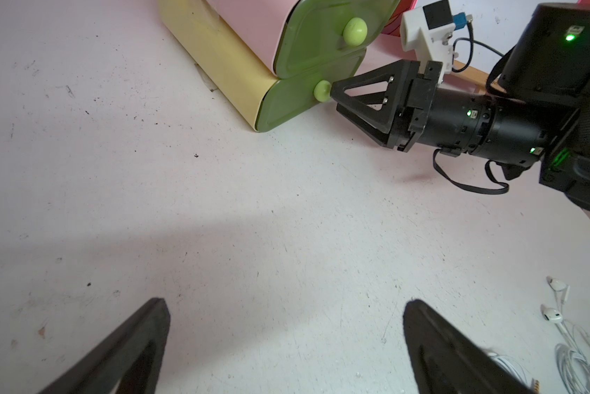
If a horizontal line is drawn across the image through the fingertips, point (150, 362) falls below it.
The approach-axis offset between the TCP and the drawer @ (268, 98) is 7in.
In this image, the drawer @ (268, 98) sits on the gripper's left.
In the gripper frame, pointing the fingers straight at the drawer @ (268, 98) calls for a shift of 1in left and 2in up.
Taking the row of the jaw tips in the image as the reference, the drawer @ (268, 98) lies above it.
